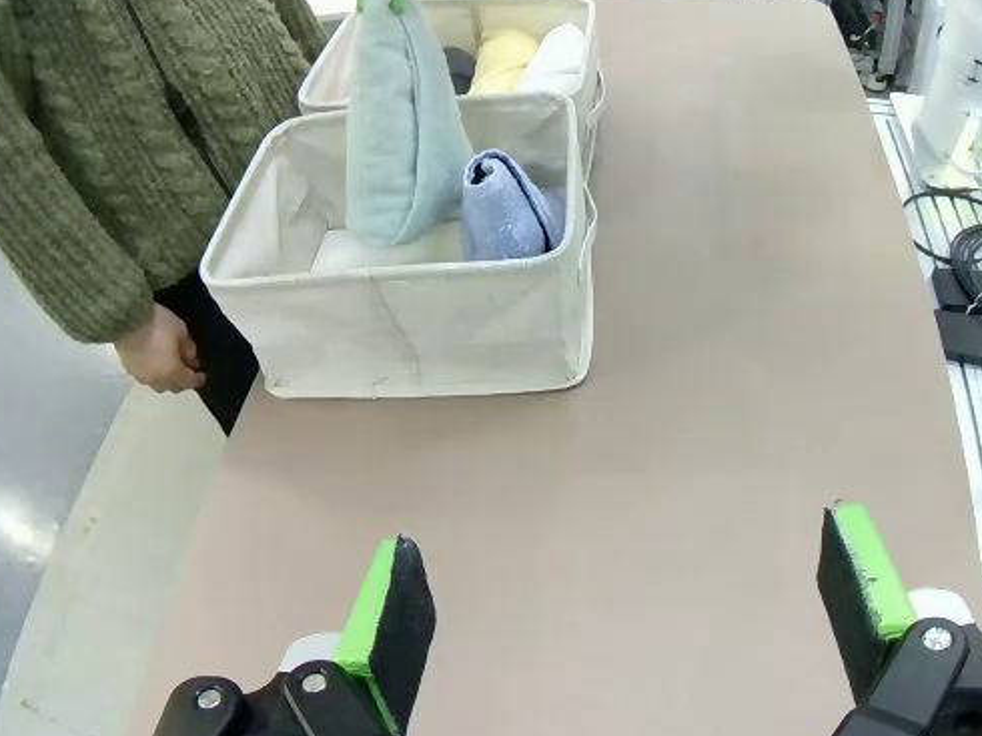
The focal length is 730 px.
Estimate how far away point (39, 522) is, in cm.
155.5
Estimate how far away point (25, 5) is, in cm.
46.0
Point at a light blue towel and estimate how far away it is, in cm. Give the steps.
Position in the image: (512, 219)
Edges: (513, 161), (513, 257)
Span in the image = 257 − 161 = 96 px
Real span ≈ 6.6 cm
Distance = focal length × real span ÷ span in the image = 730 × 6.6 ÷ 96 = 50.2 cm
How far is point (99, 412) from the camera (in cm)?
177.3
